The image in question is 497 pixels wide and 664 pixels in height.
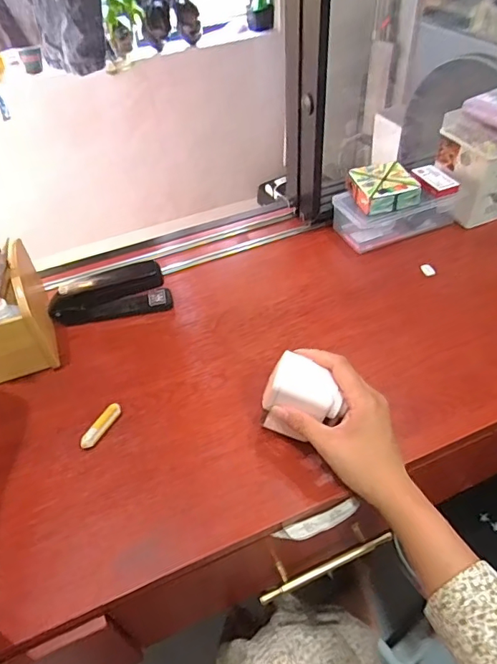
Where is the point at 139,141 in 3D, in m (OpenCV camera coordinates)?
(-0.448, -0.780, 1.957)

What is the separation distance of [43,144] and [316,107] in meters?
1.538

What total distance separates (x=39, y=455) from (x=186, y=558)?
0.642ft

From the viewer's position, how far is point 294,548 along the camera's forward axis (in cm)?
52.4

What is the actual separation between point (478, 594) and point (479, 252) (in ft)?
1.622

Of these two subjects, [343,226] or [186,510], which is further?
[343,226]

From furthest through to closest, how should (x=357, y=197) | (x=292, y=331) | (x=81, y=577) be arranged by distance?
(x=357, y=197)
(x=292, y=331)
(x=81, y=577)

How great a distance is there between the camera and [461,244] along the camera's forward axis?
2.378 feet

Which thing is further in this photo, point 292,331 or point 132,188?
point 132,188

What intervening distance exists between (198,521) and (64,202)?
1.815 metres

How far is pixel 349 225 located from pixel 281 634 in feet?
1.766

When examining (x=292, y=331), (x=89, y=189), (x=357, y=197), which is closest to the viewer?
(x=292, y=331)

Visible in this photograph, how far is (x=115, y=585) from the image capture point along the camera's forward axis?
1.386ft

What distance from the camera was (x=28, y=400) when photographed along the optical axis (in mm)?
559

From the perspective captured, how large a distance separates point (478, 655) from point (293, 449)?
8.75 inches

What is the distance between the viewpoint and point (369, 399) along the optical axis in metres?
0.440

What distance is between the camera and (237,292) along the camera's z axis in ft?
2.204

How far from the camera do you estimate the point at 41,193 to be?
1900 millimetres

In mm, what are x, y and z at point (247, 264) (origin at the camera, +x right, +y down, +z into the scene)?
(-2, -100, 714)

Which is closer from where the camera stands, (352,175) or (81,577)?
(81,577)

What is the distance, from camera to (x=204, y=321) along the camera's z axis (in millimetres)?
633

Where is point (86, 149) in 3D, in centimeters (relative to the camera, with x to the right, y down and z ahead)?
(-64.5, -72.5, 189.7)

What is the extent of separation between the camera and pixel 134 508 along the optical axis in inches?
18.48
